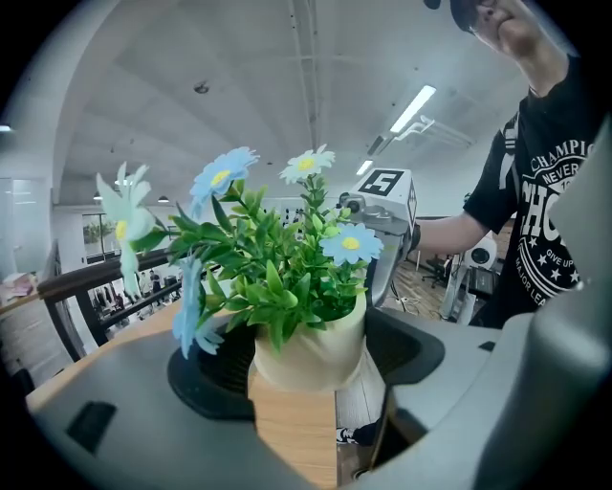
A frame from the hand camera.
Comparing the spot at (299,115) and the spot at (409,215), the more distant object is the spot at (299,115).
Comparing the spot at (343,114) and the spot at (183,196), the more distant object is the spot at (183,196).
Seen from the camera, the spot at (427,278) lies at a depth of 9ft.
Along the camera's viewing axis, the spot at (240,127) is 10ft out.
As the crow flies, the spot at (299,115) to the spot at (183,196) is 19ft.
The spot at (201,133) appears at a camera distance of 9ft.
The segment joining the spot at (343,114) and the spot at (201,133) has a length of 12ft.
